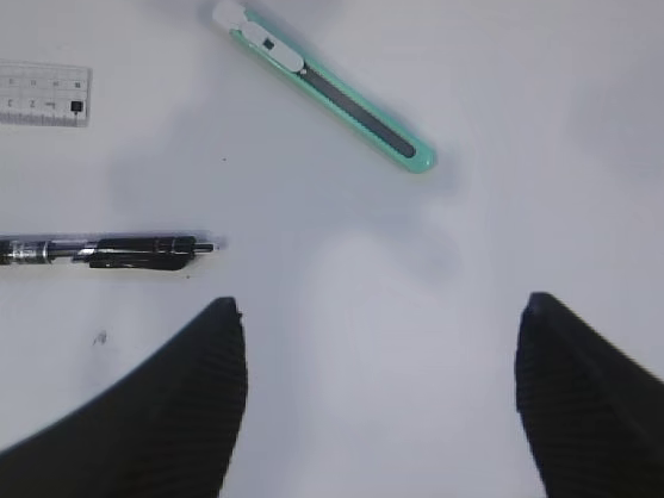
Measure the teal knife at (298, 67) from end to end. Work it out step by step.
Real span ≈ 12.9 cm
Edges: (216, 5), (431, 167)
Apparent span = √((431 − 216)² + (167 − 5)²) = 269 px
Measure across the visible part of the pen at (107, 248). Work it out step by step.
Real span ≈ 1.4 cm
Edges: (107, 237), (107, 267)
Apparent span = 267 − 237 = 30 px
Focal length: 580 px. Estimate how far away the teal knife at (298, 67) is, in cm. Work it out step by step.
Distance from the camera = focal length × real span / apparent span = 580 × 12.9 / 269 = 27.8 cm
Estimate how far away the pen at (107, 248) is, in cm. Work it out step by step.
Distance from the camera = focal length × real span / apparent span = 580 × 1.4 / 30 = 27.1 cm
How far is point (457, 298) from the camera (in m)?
0.288
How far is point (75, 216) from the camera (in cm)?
28.5
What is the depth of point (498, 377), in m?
0.286
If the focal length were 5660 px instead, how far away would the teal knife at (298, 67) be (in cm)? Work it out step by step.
Distance from the camera = focal length × real span / apparent span = 5660 × 12.9 / 269 = 271.4 cm
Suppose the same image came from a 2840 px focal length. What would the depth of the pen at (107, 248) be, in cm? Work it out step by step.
Distance from the camera = focal length × real span / apparent span = 2840 × 1.4 / 30 = 132.5 cm
